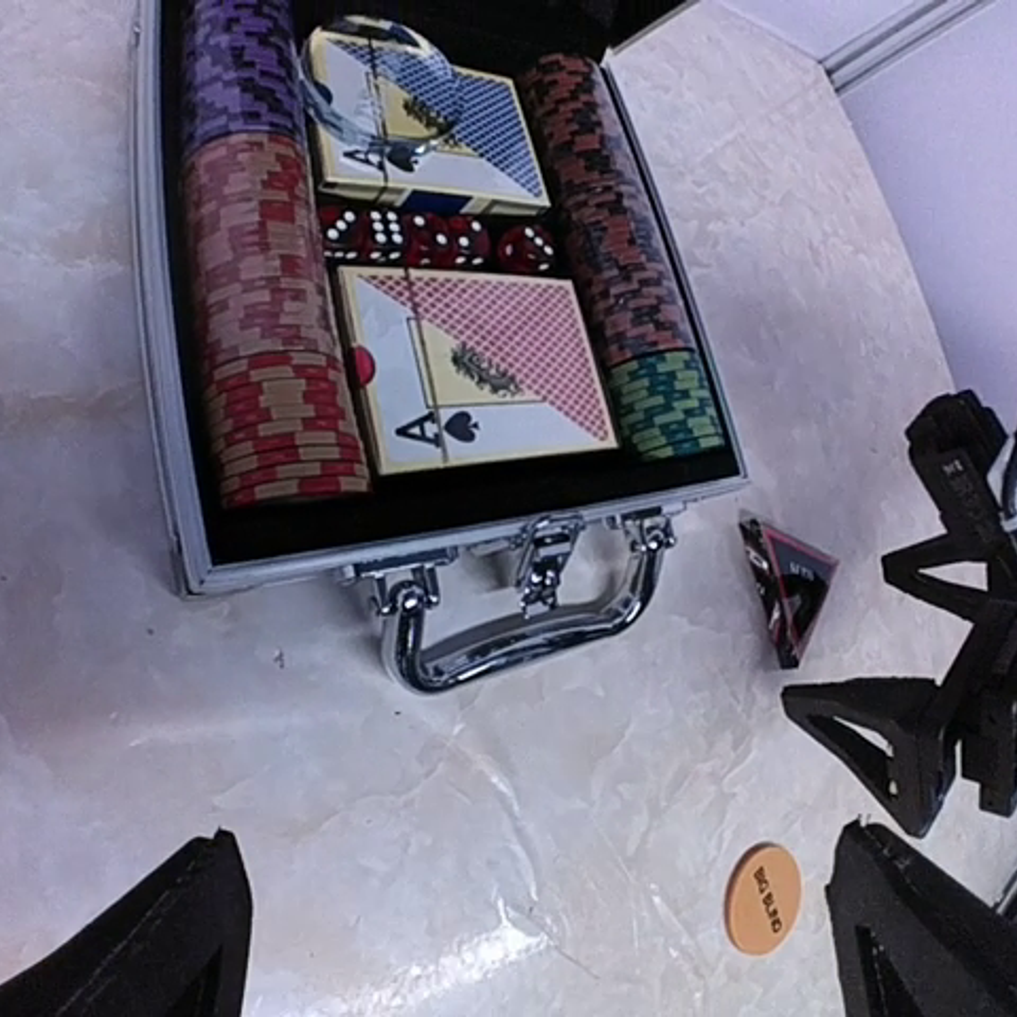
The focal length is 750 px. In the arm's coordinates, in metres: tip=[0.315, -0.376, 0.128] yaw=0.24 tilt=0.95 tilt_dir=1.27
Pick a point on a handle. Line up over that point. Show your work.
Handle: pixel (490, 647)
Spot straight below the gripper: (284, 811)
Offset right in the picture ≈ 0.060 m
Offset up in the picture ≈ 0.049 m
Picture right, in the arm's axes = (cos(yaw), sin(yaw)) = (cos(0.24), sin(0.24)) = (0.971, 0.238)
Picture up, in the arm's axes = (-sin(yaw), cos(yaw)) = (-0.238, 0.971)
Move = offset right × picture right + offset up × picture up = 0.060 × (0.971, 0.238) + 0.049 × (-0.238, 0.971) = (0.047, 0.062) m
Goal = tip + move = (0.315, -0.376) + (0.047, 0.062) = (0.362, -0.314) m
Length of the move = √(0.047² + 0.062²) = 0.078 m
Lined up before the move (within 0.02 m)? 0.078 ≥ 0.02, so no
